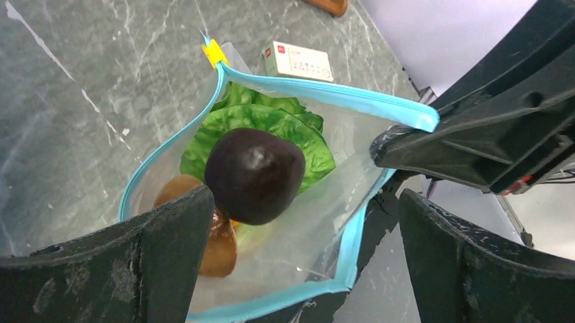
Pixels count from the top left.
Operator: What's the distance from the claw tips to the dark avocado at pixel (253, 174)? Report lengths in cm. A rough figure will do. Return JSON.
Robot: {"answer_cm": 5}
Operator: Determine if the brown round fruit at pixel (219, 244) is positioned left of the end effector. Return JSON.
Robot: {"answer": true}
